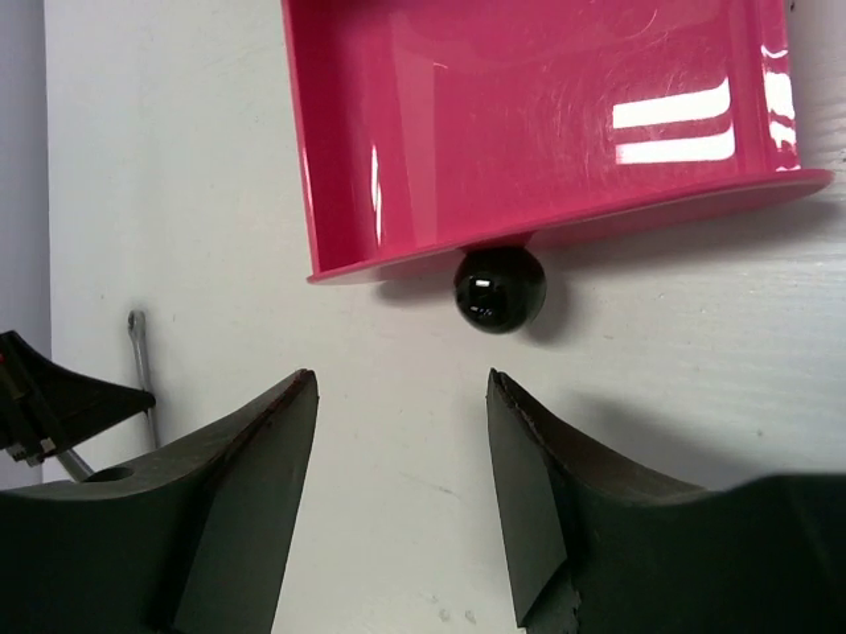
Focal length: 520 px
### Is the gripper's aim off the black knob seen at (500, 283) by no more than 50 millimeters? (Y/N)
Y

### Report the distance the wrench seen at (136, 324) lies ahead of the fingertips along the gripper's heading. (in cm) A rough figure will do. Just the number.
22

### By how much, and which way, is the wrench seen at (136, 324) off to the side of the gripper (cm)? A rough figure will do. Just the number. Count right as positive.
-26

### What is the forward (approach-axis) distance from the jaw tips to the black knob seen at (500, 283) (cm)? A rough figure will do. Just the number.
3

